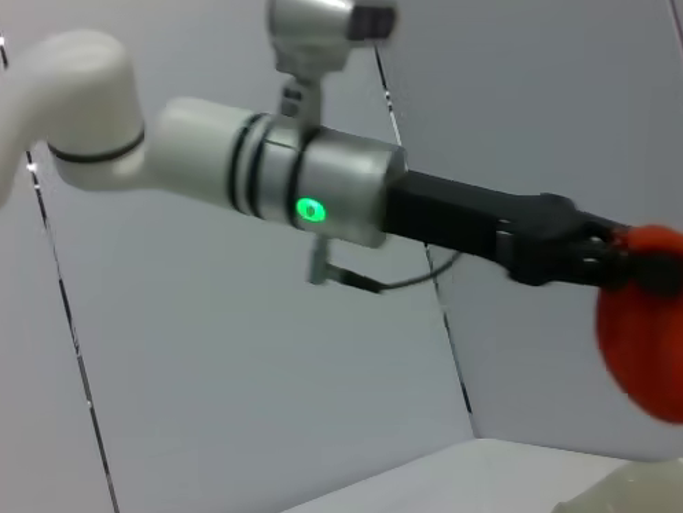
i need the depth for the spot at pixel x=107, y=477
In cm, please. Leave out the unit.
83.8
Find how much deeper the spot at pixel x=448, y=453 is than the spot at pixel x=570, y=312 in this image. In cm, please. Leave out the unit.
15.1
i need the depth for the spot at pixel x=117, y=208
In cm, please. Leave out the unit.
85.8
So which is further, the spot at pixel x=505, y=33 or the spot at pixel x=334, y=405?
spot at pixel x=334, y=405
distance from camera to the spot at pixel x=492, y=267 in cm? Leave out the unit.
88.7
